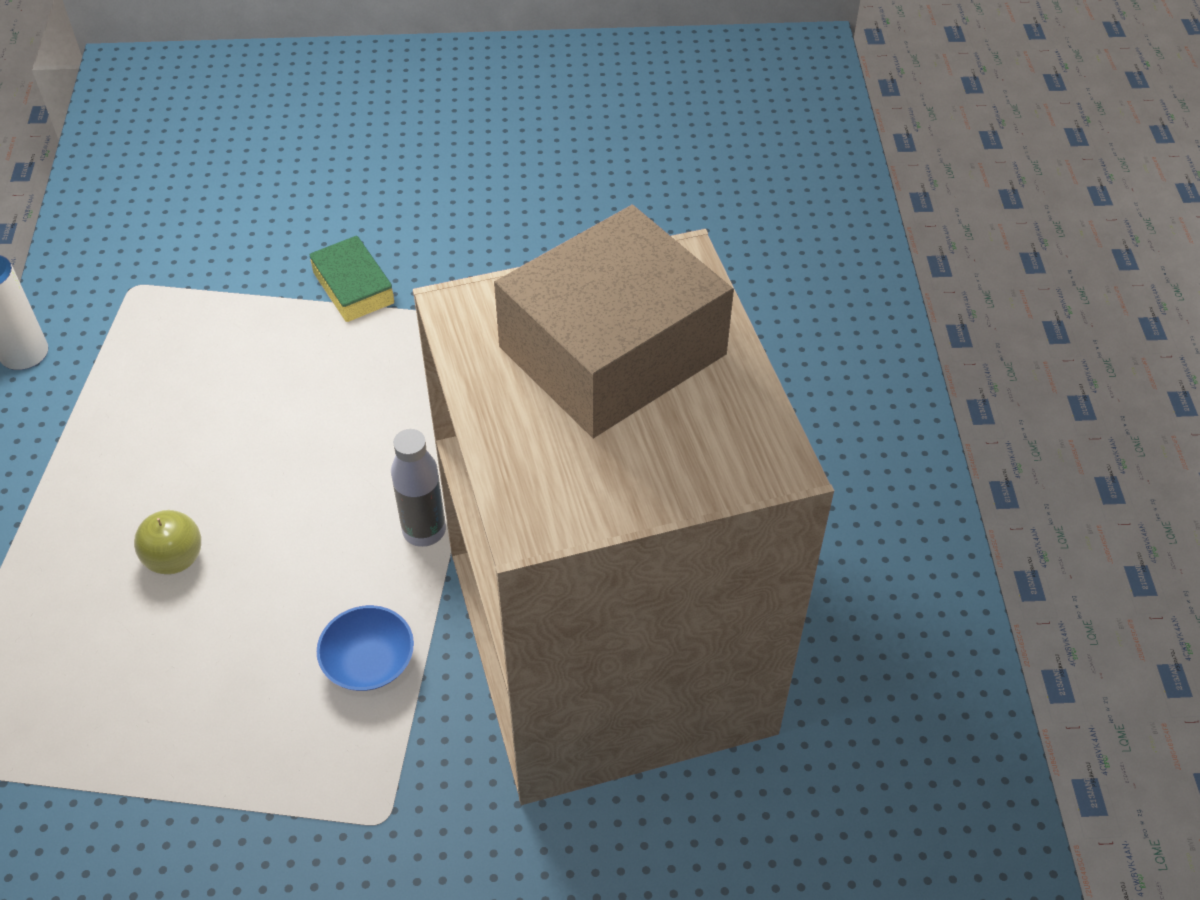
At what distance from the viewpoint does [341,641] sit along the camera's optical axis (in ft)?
4.402

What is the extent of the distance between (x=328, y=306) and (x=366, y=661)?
1.555ft

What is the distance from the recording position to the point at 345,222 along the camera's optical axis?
67.36 inches

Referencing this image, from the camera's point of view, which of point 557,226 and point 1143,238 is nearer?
point 557,226

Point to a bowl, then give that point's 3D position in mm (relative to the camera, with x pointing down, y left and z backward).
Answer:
(365, 647), at (188, 223, -1345)

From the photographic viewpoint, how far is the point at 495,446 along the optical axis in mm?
1020

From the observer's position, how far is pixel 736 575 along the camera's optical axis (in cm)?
104.9

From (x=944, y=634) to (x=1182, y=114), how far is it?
1961mm

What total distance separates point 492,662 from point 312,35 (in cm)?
101.8

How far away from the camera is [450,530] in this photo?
1.373 meters

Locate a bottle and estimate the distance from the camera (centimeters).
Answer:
(417, 490), 134.5 centimeters

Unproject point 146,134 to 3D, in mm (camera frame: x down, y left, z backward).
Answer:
(-405, 582, -1810)

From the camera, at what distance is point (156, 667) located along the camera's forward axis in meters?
1.336

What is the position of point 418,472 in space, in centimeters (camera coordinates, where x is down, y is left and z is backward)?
(2.1, 17.1, -133.3)

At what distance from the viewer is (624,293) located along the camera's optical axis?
101.4cm

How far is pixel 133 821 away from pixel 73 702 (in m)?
0.140

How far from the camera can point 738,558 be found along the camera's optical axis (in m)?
1.030

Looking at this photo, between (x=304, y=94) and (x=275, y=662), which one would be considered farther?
(x=304, y=94)

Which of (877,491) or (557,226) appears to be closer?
(877,491)
